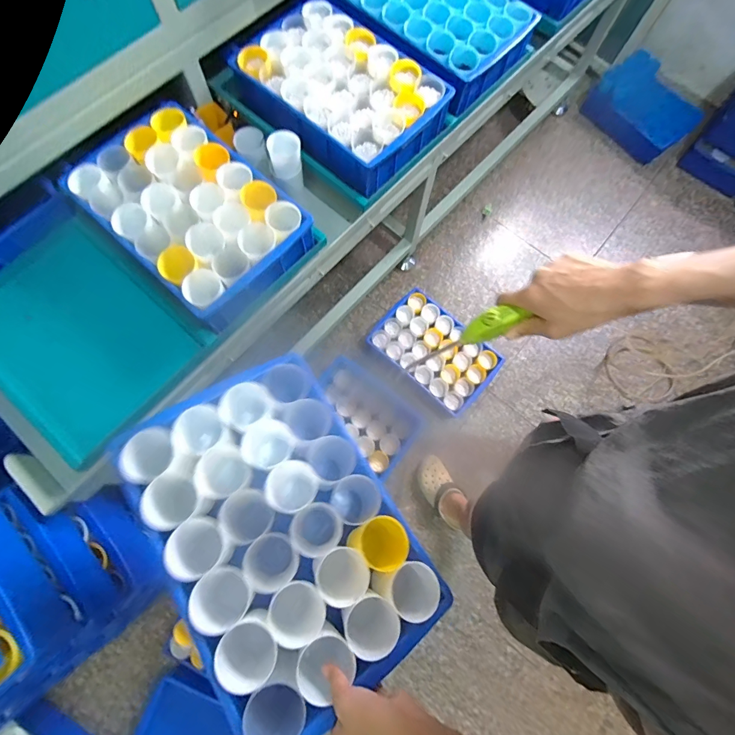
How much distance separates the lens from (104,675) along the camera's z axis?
1.076 metres

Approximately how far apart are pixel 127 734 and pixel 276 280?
4.172 ft

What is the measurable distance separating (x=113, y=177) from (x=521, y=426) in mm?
1290

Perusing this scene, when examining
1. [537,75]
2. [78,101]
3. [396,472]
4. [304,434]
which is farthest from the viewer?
[537,75]

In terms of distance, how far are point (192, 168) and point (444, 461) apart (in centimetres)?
105.7

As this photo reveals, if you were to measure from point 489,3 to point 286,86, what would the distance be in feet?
1.568

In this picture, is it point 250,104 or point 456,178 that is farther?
point 456,178

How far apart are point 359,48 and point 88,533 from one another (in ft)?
3.568

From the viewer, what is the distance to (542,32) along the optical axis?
96.4 centimetres

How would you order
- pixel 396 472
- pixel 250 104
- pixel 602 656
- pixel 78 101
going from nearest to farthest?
pixel 602 656 → pixel 78 101 → pixel 250 104 → pixel 396 472

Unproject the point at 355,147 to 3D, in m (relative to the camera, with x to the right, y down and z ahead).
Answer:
(-0.023, -0.430, 0.748)

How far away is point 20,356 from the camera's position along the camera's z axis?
0.702 m

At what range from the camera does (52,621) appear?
54.6 centimetres

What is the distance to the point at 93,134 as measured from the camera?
0.730 m

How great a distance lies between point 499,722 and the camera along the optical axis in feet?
3.561

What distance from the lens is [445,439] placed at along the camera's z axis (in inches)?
50.18

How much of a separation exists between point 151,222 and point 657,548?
796mm

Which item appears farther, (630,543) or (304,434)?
(304,434)

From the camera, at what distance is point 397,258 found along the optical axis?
4.405 ft

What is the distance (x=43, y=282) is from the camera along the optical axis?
72.8 cm

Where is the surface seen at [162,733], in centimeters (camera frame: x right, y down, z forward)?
(-54.4, 96.9, 101.6)

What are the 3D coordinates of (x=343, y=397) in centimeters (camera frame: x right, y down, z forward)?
(-7.8, 9.9, 125.6)

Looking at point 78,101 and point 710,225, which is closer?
point 78,101
